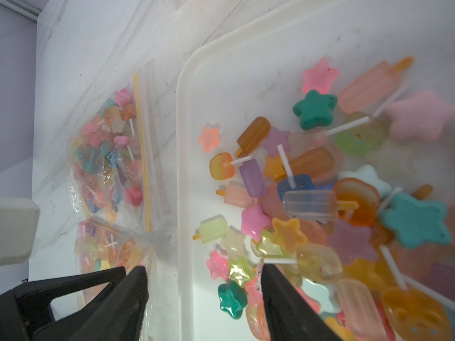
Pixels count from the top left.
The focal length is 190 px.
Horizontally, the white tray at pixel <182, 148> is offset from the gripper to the left.
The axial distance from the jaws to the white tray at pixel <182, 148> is 11.5 cm.
